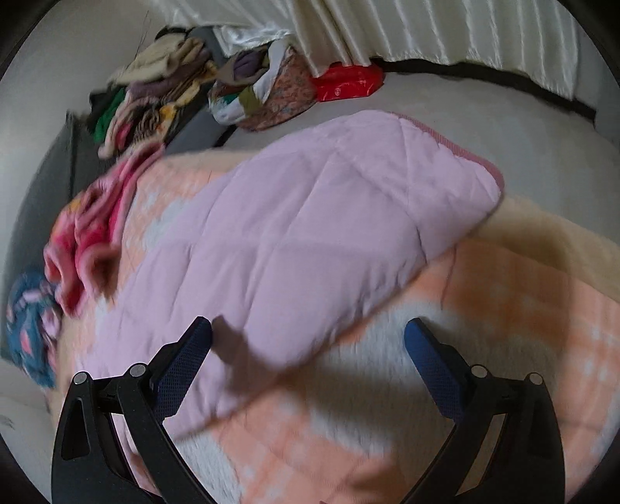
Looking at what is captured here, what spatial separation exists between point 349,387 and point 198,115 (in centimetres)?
148.0

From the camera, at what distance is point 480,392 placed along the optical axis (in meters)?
0.05

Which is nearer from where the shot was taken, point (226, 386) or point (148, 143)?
point (226, 386)

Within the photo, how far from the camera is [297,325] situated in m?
0.09

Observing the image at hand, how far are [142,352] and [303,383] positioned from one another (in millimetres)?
121

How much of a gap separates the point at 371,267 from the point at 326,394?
58 mm

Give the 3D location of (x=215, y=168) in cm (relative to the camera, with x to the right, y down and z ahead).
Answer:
(-9.2, -8.5, 21.1)

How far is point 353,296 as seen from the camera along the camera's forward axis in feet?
0.30

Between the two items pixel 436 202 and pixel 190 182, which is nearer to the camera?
pixel 436 202

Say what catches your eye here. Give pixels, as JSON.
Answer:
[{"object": "sleeve", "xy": [310, 233]}, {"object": "orange blanket", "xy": [523, 310]}]

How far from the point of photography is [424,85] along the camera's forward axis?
829 mm

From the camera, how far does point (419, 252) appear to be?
0.300ft

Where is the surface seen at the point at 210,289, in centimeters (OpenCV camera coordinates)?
(-5.2, 1.8, 11.7)

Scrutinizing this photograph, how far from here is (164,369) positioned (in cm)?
6.7

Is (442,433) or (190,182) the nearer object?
(442,433)

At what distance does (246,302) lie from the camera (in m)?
0.11

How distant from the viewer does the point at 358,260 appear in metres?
0.09

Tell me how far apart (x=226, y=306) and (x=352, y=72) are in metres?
1.22
